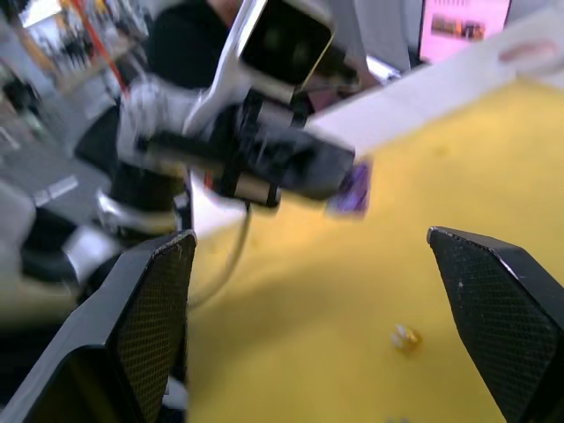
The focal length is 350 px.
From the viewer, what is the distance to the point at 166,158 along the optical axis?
16.4 cm

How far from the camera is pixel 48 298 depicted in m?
0.297

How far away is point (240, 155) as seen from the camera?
169 millimetres

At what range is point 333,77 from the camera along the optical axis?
0.219 meters

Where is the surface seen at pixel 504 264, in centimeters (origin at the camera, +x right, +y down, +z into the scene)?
(4.5, 1.2, 7.1)

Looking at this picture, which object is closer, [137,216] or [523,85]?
[137,216]

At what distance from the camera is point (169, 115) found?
0.827 ft

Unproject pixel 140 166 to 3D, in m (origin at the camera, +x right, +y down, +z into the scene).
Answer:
(-0.115, -0.033, 0.276)

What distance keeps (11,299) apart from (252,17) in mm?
285

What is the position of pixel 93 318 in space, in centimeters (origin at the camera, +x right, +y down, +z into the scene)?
(-3.4, 2.0, 6.1)

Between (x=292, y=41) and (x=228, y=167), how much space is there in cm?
7.6

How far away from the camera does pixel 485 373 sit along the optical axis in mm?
77

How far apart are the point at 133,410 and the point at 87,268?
27.9 centimetres

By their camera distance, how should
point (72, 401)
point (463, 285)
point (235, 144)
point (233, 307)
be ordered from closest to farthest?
point (72, 401), point (463, 285), point (235, 144), point (233, 307)

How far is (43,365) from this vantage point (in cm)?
5.5

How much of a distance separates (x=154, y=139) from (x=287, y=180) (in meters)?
0.070

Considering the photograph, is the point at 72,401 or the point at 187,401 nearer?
the point at 72,401

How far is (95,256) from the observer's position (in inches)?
11.87

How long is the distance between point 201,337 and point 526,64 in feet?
2.070

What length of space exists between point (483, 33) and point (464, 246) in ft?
3.819

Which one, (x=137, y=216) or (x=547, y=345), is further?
(x=137, y=216)

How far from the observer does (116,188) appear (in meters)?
0.289

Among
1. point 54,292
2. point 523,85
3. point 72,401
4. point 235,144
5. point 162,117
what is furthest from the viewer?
point 523,85
